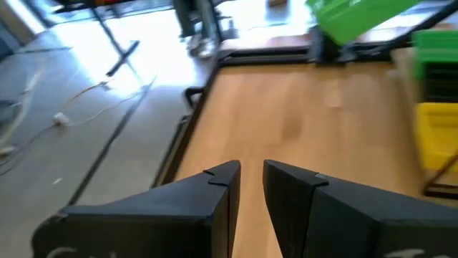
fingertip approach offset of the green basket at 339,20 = 14.3 inches
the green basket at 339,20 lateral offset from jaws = Right by 7.3 inches
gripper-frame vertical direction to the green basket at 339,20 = Up
